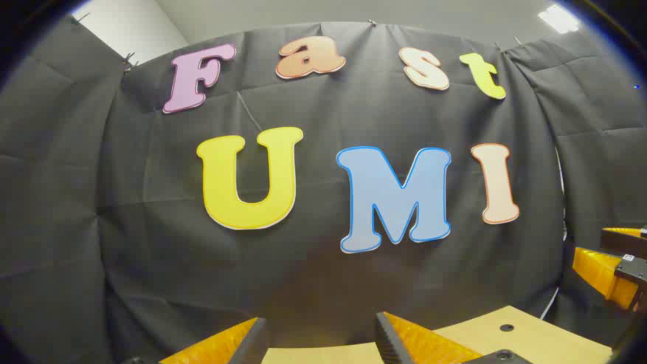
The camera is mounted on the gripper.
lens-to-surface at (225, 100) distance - 74.7 cm
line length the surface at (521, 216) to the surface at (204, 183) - 119.2 cm
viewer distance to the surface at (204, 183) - 67.6 cm
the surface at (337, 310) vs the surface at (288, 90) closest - the surface at (337, 310)
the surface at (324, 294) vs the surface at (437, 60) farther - the surface at (437, 60)
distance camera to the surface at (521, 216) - 70.9 cm
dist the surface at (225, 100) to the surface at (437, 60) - 88.4 cm
